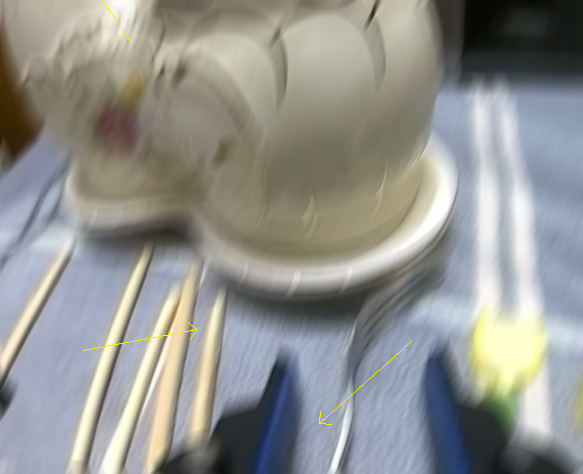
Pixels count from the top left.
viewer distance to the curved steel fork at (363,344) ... 14.1 cm
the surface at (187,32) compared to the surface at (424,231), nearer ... the surface at (187,32)
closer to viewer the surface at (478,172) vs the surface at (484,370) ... the surface at (484,370)
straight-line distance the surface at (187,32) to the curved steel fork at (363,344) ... 10.5 cm
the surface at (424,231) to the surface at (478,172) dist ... 6.8 cm
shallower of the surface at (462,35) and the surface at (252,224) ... the surface at (252,224)
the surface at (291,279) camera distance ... 13.8 cm
